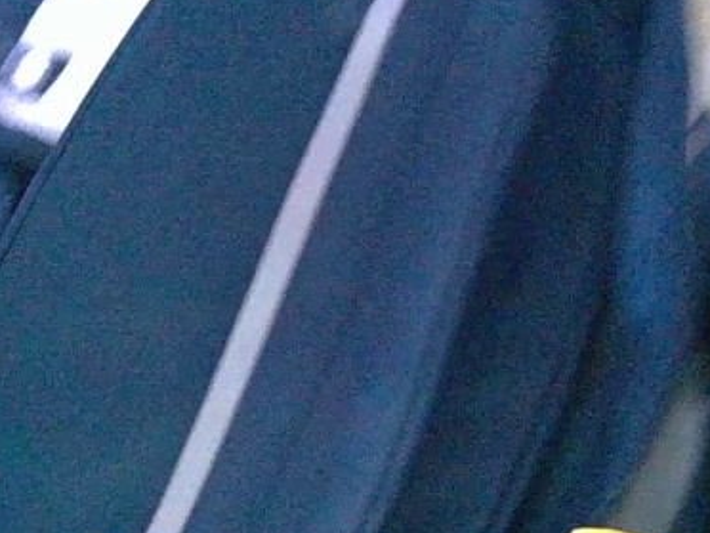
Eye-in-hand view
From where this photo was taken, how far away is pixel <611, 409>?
Approximately 18.9cm.
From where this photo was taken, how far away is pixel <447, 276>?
Approximately 20.5cm.
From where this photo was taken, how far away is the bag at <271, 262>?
Approximately 22.5cm.
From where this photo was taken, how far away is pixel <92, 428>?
Approximately 22.4cm.
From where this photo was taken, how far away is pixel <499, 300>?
Approximately 20.1cm.
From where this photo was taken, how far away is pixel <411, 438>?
Approximately 19.4cm.
